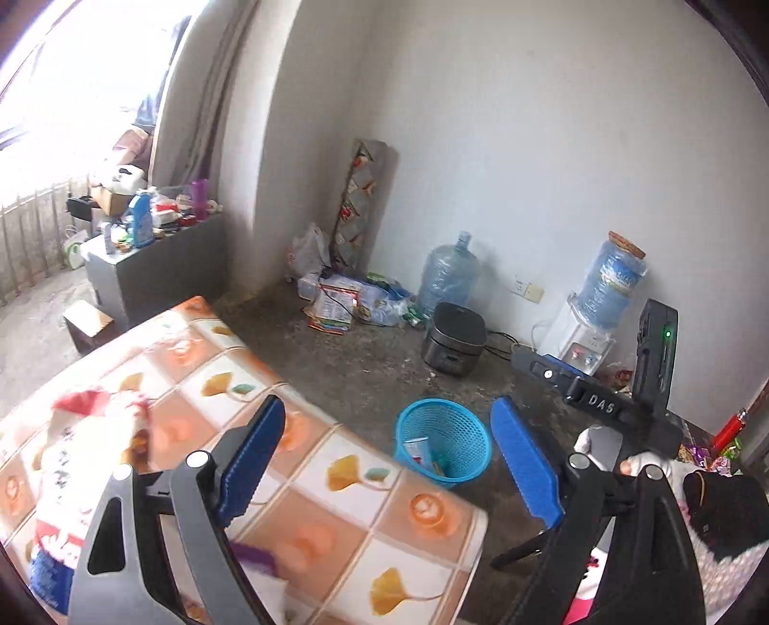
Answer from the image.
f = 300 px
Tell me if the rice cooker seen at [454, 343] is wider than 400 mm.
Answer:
Nope.
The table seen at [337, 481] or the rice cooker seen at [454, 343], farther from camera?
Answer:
The rice cooker is more distant.
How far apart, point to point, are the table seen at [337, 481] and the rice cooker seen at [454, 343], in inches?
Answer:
Roughly 34.7 in in a straight line.
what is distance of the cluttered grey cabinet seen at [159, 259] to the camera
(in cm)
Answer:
80.6 cm.
